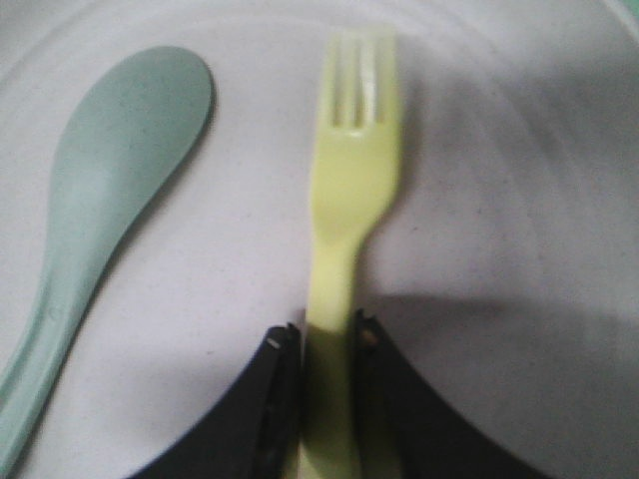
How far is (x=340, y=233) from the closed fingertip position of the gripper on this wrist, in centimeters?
3.2

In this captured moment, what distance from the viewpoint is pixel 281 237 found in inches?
5.42

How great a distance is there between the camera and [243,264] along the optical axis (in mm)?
138

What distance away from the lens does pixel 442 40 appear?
0.435 ft

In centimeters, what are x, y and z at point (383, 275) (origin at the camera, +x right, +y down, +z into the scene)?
(1.8, 1.2, 12.7)

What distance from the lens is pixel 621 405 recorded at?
0.111 meters

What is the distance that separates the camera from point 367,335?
0.342 feet

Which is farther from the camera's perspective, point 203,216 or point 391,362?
point 203,216

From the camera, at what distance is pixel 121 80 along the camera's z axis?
5.50 inches

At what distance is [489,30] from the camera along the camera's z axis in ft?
0.423

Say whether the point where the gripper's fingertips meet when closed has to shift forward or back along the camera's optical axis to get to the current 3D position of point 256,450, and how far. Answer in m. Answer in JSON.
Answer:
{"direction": "back", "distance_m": 0.049}

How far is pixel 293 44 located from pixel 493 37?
55 millimetres

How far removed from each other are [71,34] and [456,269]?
5.23 inches

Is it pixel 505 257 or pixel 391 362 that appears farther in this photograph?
pixel 505 257

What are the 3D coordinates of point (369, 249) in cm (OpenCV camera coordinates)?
(1.4, 0.6, 12.9)

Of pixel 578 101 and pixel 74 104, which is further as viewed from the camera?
pixel 74 104

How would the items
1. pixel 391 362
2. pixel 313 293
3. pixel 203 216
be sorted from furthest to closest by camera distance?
pixel 203 216
pixel 313 293
pixel 391 362

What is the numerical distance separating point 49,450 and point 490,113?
0.154 metres

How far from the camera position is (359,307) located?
0.410 ft

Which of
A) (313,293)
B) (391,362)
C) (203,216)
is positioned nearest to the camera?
(391,362)

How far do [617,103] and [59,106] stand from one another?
0.154 meters

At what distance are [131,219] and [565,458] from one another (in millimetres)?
124

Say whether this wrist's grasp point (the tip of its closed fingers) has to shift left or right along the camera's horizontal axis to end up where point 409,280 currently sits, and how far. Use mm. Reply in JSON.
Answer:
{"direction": "right", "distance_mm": 21}

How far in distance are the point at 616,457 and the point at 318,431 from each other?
0.218ft

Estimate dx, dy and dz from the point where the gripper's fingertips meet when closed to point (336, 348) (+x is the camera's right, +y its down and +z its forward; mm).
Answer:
(2, -4, -4)

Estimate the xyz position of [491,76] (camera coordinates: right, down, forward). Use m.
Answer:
(0.046, -0.040, 0.130)

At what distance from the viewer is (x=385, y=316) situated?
12.6 centimetres
